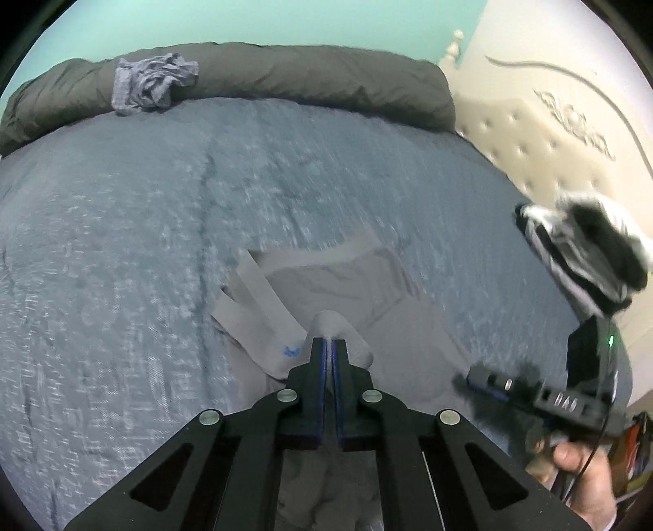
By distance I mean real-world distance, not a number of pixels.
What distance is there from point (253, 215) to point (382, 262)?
159 mm

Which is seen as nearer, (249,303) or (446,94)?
(249,303)

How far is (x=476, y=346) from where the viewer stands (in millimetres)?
257

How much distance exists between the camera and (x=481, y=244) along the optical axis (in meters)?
0.398

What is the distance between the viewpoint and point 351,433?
0.214 ft

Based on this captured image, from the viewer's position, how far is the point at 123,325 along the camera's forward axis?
6.28 inches

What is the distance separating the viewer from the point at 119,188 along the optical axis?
25.0 centimetres

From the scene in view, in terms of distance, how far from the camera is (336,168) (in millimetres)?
417

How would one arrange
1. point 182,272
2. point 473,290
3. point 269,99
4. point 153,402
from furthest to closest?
point 269,99 → point 473,290 → point 182,272 → point 153,402

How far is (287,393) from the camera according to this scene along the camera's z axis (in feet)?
0.260

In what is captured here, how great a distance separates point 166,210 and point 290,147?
0.278 m

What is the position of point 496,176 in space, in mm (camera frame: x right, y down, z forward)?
(592, -356, 689)

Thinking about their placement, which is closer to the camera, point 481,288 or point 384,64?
point 481,288

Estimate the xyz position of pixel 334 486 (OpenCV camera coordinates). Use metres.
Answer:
(0.005, 0.153, 0.138)

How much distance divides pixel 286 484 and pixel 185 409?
8.9 cm

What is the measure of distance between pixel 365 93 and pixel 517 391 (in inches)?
33.51

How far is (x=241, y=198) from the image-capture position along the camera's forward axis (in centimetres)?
29.8

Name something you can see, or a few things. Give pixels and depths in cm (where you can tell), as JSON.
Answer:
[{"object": "cream tufted headboard", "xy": [551, 135]}, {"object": "rolled dark grey duvet", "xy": [286, 78], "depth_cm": 56.1}, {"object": "blue patterned bedspread", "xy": [123, 245], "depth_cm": 20.3}, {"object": "crumpled blue-grey garment", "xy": [151, 84]}]
